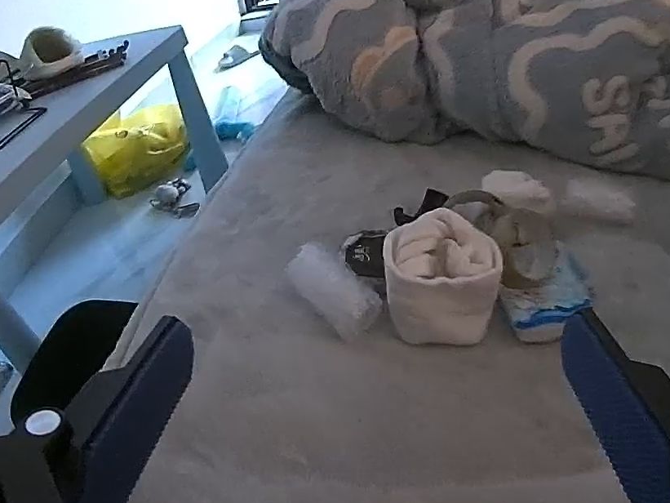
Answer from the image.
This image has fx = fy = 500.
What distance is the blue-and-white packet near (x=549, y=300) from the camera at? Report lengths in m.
0.290m
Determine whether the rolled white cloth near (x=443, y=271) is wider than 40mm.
yes
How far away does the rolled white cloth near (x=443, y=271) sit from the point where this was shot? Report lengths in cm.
28.3cm
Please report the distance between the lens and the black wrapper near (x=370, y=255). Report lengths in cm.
34.3cm
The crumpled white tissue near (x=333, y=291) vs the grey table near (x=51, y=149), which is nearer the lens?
the crumpled white tissue
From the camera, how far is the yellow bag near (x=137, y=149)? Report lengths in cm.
129.8cm
